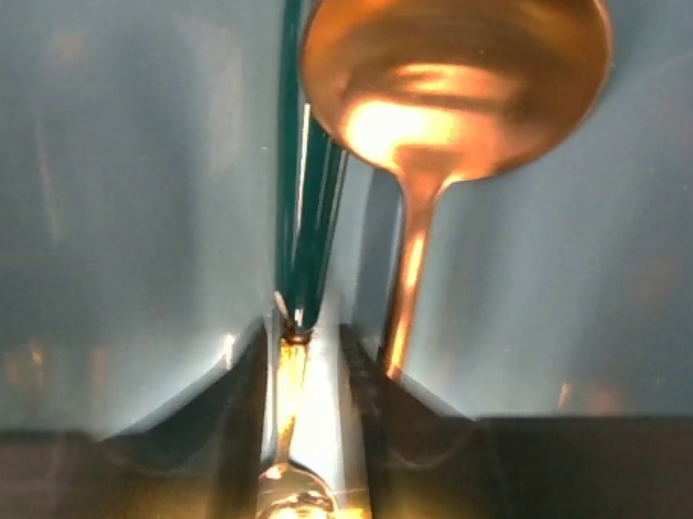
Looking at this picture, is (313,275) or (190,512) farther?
(313,275)

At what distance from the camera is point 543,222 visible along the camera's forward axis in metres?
0.126

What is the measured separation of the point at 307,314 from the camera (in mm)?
142

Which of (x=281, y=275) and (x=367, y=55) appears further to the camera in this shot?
(x=281, y=275)

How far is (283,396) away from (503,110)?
0.306ft

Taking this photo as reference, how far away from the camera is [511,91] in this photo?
0.095 metres

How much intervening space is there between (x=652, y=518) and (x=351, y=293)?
110 millimetres

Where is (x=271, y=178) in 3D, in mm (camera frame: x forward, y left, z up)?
(123, 16, 17)

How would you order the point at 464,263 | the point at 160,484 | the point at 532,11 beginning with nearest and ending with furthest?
the point at 160,484 → the point at 532,11 → the point at 464,263

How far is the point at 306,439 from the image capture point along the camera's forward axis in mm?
162

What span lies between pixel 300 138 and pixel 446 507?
3.37 inches

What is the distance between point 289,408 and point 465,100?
0.095m

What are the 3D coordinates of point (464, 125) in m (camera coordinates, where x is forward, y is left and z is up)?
(0.099, -0.019, 0.022)

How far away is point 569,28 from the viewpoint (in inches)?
3.51

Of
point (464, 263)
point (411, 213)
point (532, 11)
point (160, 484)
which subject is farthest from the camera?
point (464, 263)

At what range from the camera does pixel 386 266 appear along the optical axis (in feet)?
0.444

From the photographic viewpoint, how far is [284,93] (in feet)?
0.364

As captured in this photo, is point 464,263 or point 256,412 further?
point 464,263

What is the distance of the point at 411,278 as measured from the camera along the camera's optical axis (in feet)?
0.421

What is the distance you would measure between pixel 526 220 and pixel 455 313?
0.029 m

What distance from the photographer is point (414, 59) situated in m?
0.092

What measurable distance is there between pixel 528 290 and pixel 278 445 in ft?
0.252

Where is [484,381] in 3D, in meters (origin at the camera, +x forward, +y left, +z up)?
(0.152, -0.035, -0.031)
